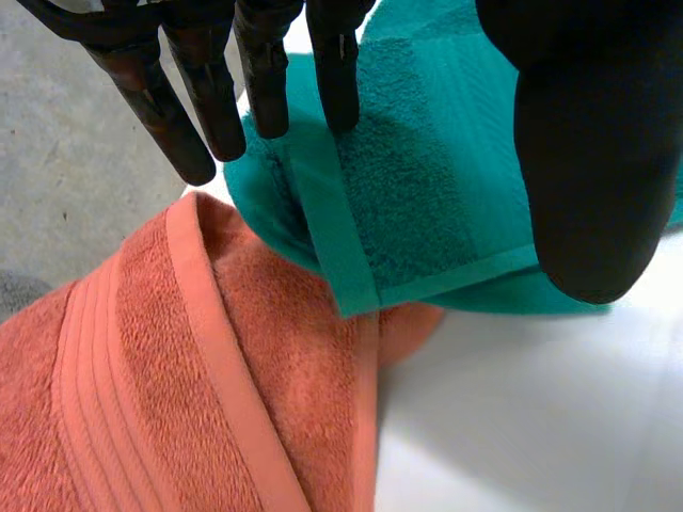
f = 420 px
How far back from the lens is the orange towel near 160,373? Answer in m.
It's roughly 0.163m from the lens.
Could you estimate how far the spot at pixel 323,465 is from the camera? Answer in m.
Depth: 0.164m.
Range to the spot at pixel 32,32? Answer in m.
Estimated at 0.443m.
Depth estimate for the spot at pixel 565,334, please. Answer in m.
It's 0.146m away.
How far away does the spot at pixel 94,159 sit from the point where this was shot? Answer in m.
It's about 0.493m away.
i need the depth for the spot at pixel 261,218
Answer in m.
I'd say 0.165m.
What distance is there between the spot at pixel 32,32 and the orange towel near 160,373? Answer in m.
They're about 0.478m apart.
